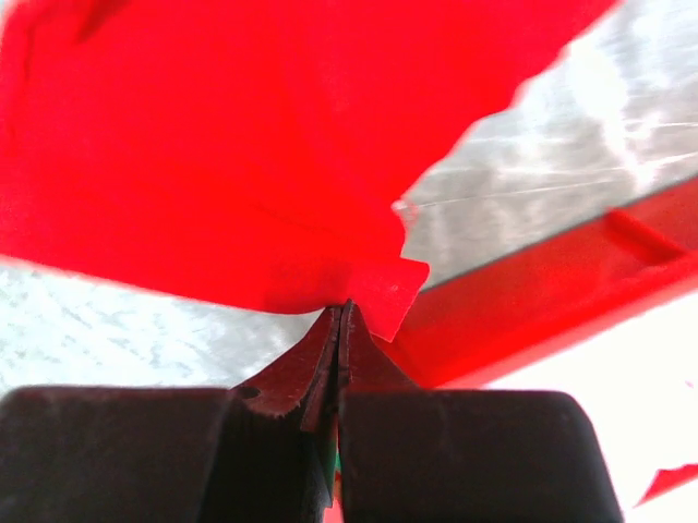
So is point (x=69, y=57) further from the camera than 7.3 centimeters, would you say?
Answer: Yes
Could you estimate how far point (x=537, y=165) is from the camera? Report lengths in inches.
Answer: 9.0 inches
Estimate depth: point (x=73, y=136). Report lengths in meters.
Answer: 0.157 meters
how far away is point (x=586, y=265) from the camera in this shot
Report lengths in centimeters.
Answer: 22.5 centimeters
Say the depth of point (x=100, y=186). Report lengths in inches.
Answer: 6.6 inches
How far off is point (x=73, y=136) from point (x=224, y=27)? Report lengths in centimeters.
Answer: 6.9 centimeters
